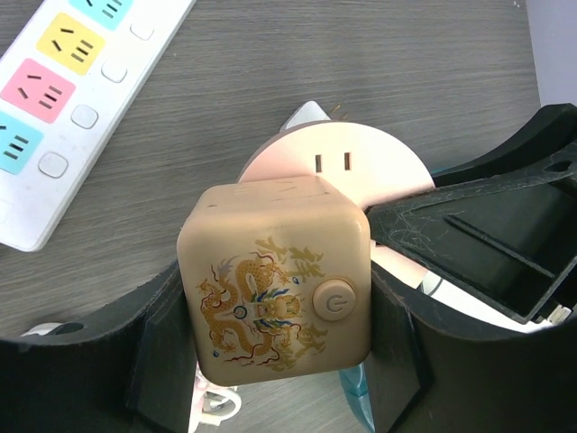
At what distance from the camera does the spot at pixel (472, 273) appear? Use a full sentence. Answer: The spot at pixel (472, 273) appears at a camera distance of 0.158 meters.
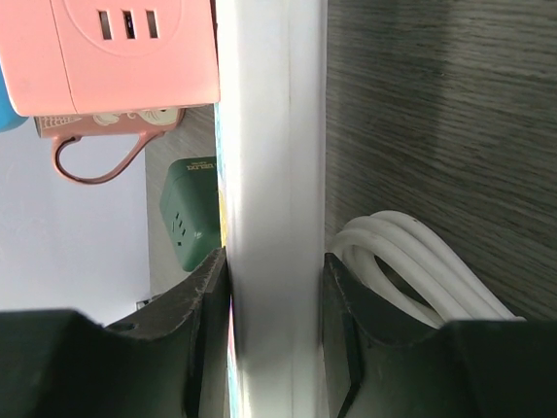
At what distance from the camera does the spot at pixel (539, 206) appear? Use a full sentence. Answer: The spot at pixel (539, 206) appears at a camera distance of 0.120 meters.
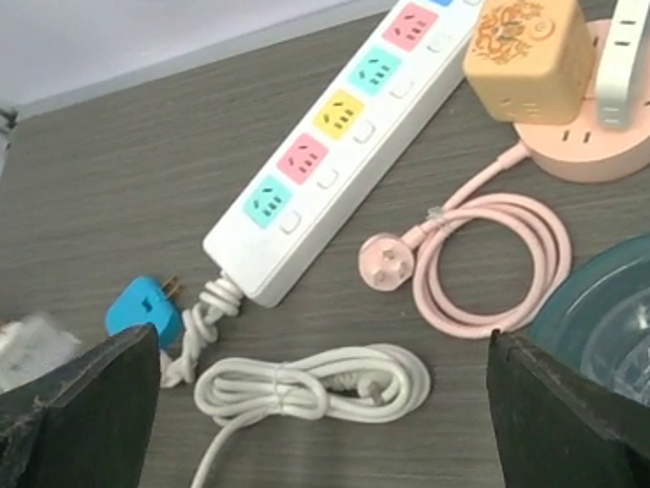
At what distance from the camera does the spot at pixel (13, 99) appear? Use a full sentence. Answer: The spot at pixel (13, 99) appears at a camera distance of 0.846 meters.
